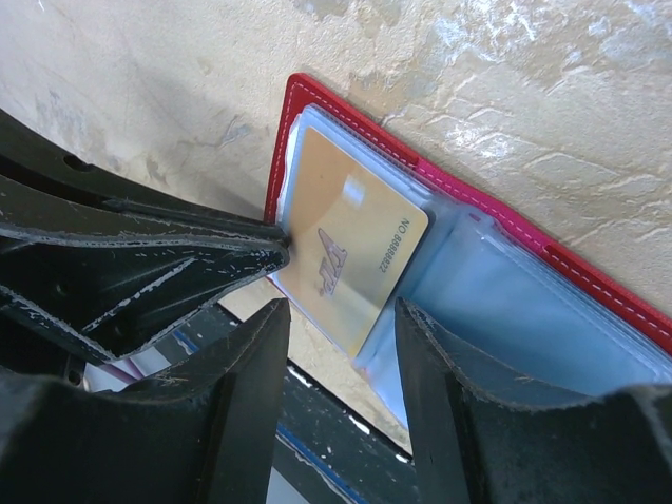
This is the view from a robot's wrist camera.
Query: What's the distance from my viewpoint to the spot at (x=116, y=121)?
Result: approx. 26.1 centimetres
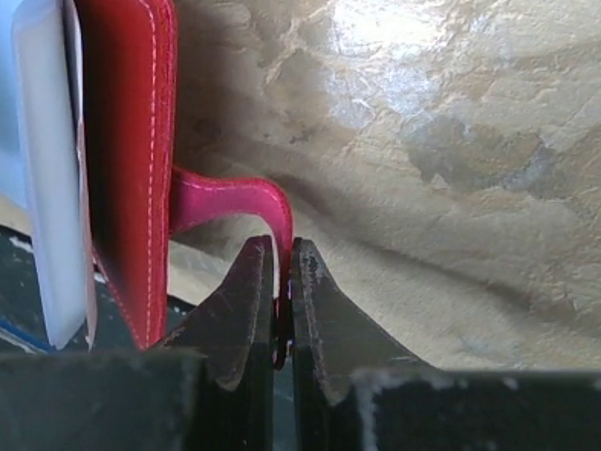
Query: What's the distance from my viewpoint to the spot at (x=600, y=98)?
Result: approx. 11.0 centimetres
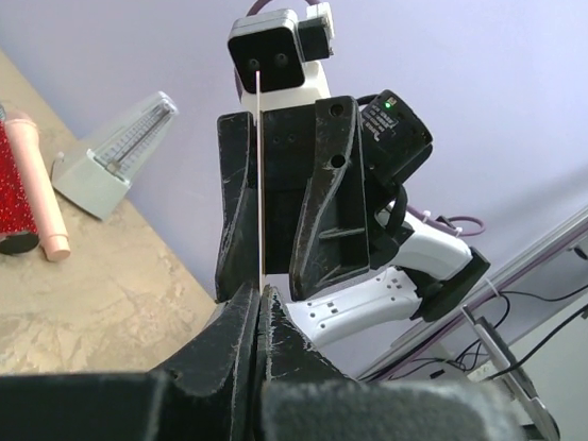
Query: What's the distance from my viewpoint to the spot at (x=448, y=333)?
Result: approx. 77.3 centimetres
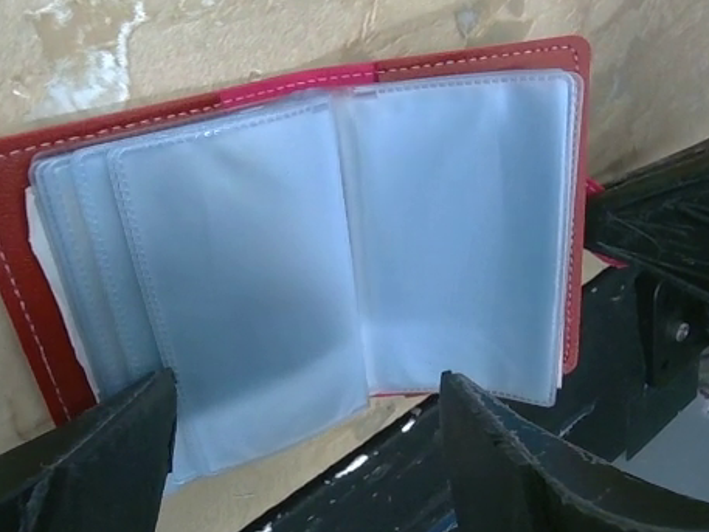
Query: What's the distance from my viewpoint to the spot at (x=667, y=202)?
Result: approx. 18.7 centimetres
